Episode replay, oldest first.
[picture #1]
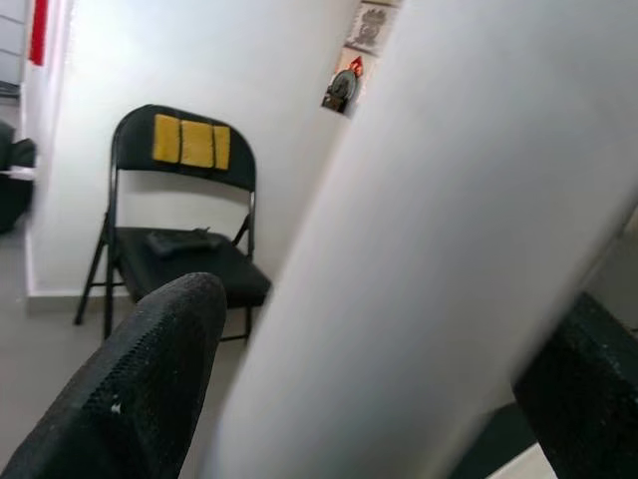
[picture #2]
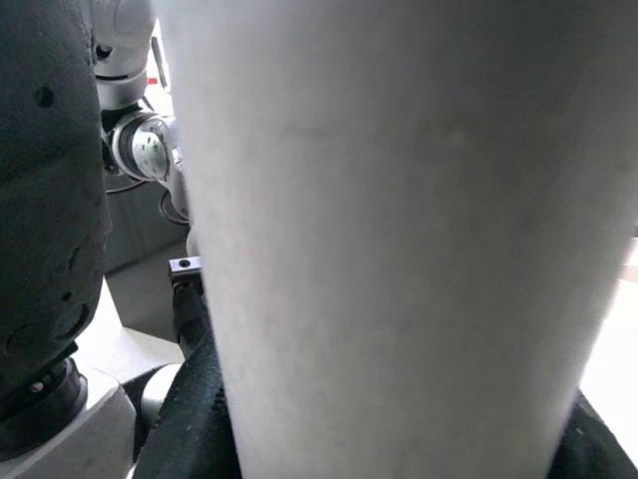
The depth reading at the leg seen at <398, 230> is 5 cm.
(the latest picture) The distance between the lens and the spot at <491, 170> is 5 cm.
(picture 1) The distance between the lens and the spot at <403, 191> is 6 cm.
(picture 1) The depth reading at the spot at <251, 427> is 7 cm.
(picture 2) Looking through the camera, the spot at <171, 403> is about 7 cm away.
